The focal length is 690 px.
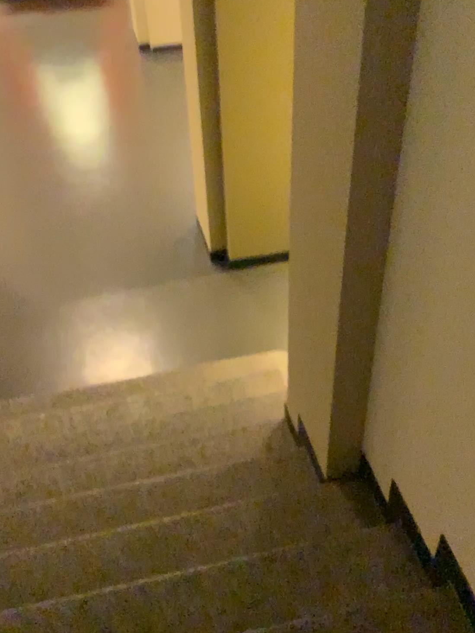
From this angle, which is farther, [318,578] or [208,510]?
[208,510]

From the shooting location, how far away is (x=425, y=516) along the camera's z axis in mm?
2067

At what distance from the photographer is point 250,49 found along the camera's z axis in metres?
4.05

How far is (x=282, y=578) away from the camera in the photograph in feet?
7.10

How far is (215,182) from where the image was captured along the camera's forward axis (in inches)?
181

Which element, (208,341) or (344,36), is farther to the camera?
(208,341)

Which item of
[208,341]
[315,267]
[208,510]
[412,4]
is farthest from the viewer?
[208,341]

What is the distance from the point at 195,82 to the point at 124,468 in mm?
2545

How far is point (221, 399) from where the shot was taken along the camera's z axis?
3.64m

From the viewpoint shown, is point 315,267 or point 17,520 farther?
point 17,520

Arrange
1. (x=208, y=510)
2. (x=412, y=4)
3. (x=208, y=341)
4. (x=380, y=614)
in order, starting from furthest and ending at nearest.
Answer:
(x=208, y=341) → (x=208, y=510) → (x=380, y=614) → (x=412, y=4)

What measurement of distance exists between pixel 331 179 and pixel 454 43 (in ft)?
1.93

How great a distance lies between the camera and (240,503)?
8.55 feet

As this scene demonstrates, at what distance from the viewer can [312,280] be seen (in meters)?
2.33

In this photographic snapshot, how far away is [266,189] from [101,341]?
5.01 feet

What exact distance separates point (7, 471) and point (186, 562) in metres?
1.21

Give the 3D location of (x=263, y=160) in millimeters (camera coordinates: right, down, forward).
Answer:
(174, -1038, 4581)

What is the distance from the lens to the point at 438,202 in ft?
5.30

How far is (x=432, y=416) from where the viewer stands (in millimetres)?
1878

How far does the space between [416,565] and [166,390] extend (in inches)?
80.5

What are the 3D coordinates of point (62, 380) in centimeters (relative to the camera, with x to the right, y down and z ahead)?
(-107, 39, 423)

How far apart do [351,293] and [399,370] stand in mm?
272

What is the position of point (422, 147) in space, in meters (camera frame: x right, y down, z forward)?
(0.44, -0.40, 1.65)
